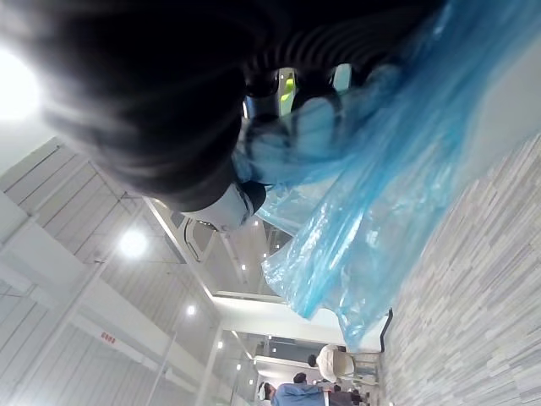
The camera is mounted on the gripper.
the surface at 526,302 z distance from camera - 0.979 m
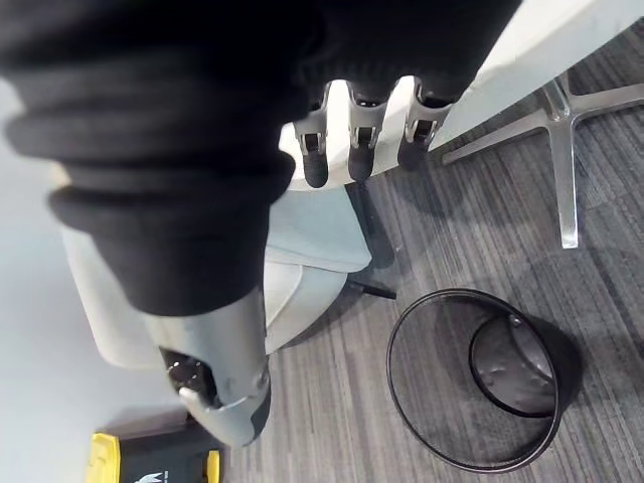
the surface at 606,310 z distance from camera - 0.520 m
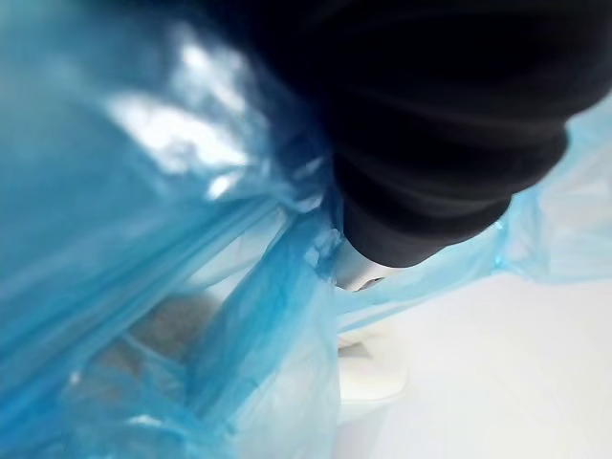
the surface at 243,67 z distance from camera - 0.103 m
